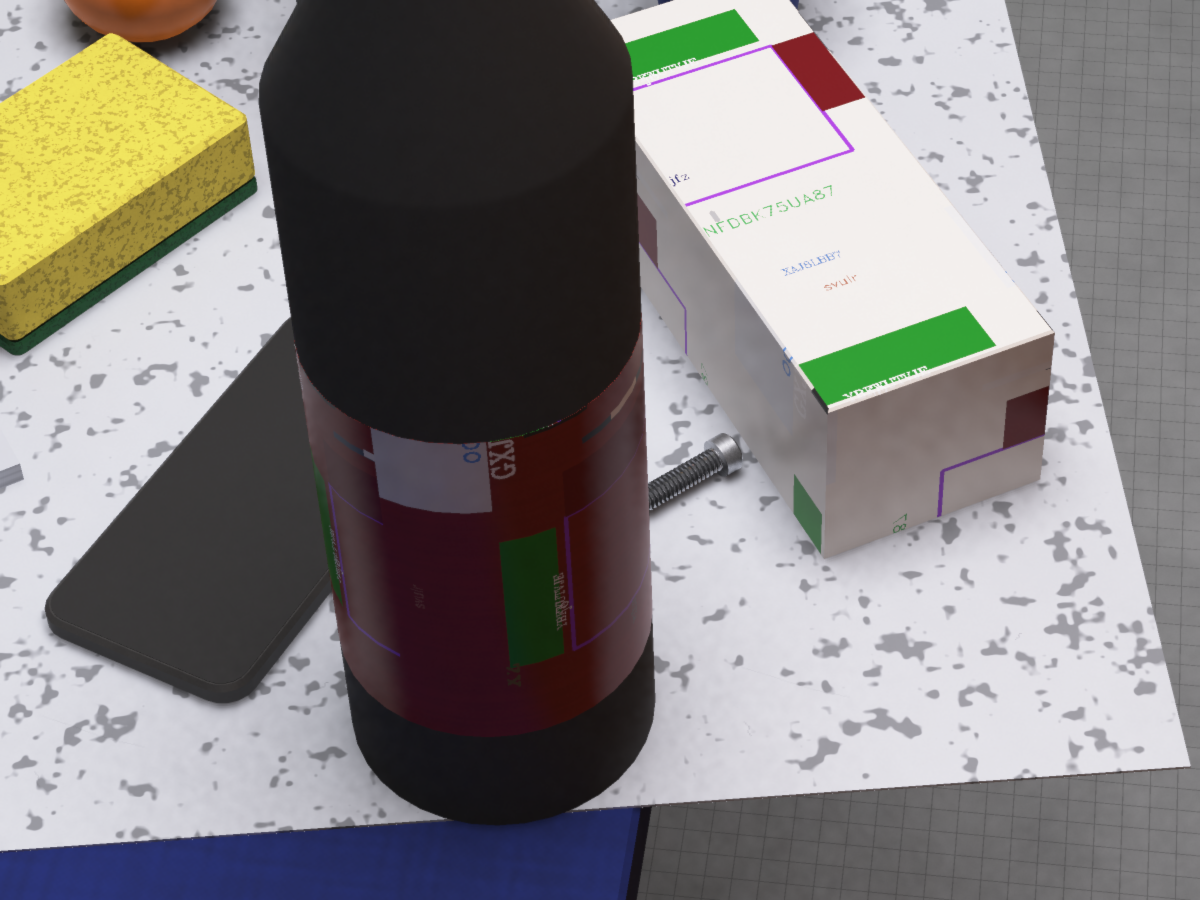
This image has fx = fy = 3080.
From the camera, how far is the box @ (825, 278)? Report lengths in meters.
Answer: around 0.914 m
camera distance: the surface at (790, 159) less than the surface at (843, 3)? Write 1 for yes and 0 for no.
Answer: 1
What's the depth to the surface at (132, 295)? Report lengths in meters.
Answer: around 1.014 m
